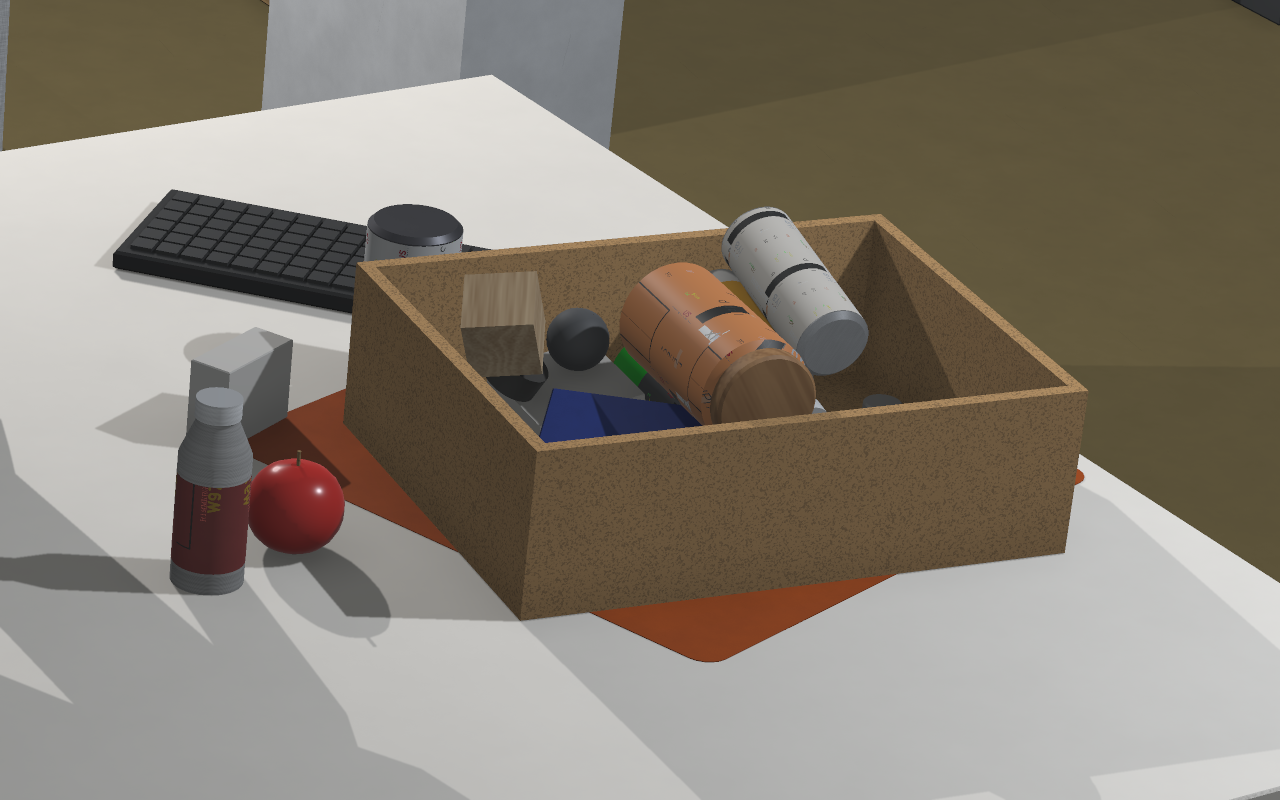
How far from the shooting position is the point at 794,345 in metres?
3.587

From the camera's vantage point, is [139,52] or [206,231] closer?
[206,231]

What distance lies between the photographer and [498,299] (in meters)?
3.536

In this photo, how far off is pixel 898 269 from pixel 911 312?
0.033m

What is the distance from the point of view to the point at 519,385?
3.568 meters

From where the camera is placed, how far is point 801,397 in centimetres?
347.5

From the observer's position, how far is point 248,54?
20.117ft

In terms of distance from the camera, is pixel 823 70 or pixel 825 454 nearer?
pixel 825 454

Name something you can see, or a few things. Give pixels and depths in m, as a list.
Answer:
- ball [577,339]: 3.591 m
- box [249,374]: 3.593 m

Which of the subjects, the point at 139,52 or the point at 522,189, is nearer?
the point at 522,189

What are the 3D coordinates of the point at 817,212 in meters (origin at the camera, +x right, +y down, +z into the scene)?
(0.195, -0.206, 5.870)

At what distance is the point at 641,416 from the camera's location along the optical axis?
3.521m

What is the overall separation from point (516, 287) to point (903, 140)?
2586 millimetres

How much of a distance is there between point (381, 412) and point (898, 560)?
1.192ft

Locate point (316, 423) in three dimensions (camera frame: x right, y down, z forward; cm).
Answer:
(-22.1, 1.6, 365.0)

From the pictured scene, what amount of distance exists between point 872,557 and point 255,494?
40.8 centimetres

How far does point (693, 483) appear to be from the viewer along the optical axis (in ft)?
11.239

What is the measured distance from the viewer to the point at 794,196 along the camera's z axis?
5.906 m
